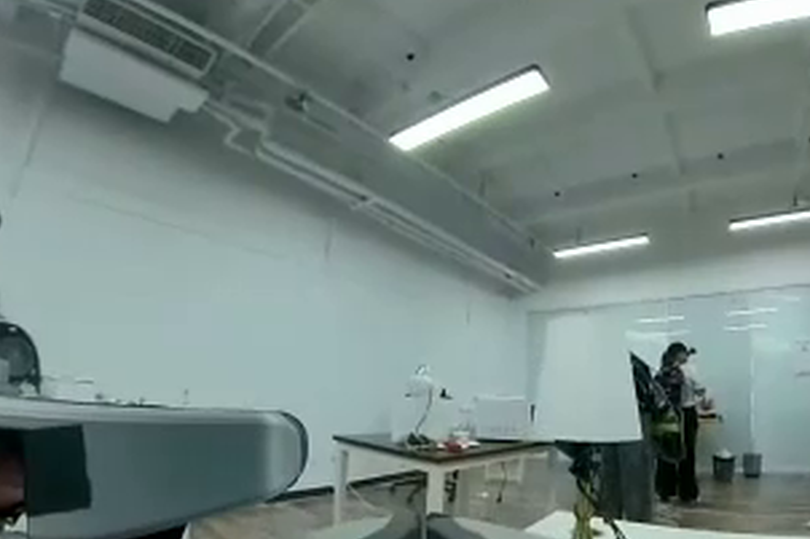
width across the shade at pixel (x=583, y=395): 11.8 cm.
